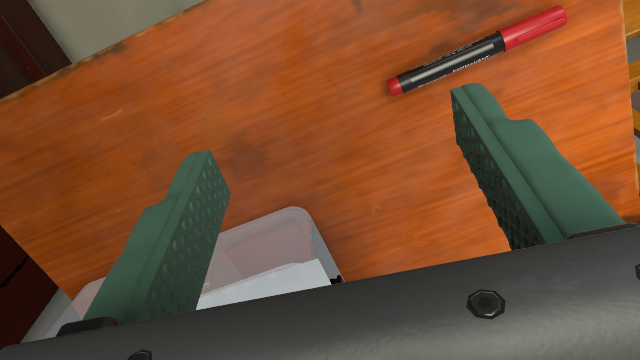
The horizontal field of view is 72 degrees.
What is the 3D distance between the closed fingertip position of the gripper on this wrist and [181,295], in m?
0.070

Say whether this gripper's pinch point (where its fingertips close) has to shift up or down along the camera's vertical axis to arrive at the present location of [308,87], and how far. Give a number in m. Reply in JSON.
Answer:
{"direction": "up", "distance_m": 0.064}

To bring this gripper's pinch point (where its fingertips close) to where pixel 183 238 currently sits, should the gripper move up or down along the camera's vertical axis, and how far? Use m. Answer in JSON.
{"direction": "down", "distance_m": 0.028}

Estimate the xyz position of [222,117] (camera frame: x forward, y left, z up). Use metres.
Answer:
(0.375, 0.083, 0.053)

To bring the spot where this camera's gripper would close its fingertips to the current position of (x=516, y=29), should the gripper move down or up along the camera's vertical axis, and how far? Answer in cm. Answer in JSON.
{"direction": "up", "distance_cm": 10.1}

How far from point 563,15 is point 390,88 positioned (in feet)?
0.446

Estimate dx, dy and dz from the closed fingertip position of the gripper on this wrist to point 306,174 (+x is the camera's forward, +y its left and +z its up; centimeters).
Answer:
(25.2, 1.7, -0.7)

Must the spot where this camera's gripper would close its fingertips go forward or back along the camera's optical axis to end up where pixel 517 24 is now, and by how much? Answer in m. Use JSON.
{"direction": "forward", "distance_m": 0.182}

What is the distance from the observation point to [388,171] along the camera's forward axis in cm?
40.5

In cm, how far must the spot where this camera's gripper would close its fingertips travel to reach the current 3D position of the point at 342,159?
24.6

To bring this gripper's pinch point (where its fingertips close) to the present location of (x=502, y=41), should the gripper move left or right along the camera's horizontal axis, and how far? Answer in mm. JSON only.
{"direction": "right", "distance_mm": 135}

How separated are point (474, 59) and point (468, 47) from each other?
1.0 cm

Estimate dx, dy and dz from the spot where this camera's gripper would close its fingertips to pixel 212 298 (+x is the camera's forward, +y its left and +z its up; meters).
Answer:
(0.161, 0.081, -0.096)

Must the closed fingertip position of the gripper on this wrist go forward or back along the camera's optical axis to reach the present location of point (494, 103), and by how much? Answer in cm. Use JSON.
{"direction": "back", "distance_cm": 2.8}

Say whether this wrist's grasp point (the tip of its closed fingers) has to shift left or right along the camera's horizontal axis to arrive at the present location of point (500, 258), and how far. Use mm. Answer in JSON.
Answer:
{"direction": "right", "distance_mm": 21}

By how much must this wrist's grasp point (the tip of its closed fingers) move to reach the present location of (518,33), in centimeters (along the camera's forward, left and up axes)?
(18.1, -14.6, 9.8)

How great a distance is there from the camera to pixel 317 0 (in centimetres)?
33.4

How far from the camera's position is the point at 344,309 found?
63mm

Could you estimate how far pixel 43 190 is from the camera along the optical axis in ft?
1.324

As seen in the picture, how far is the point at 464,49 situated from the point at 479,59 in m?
0.014
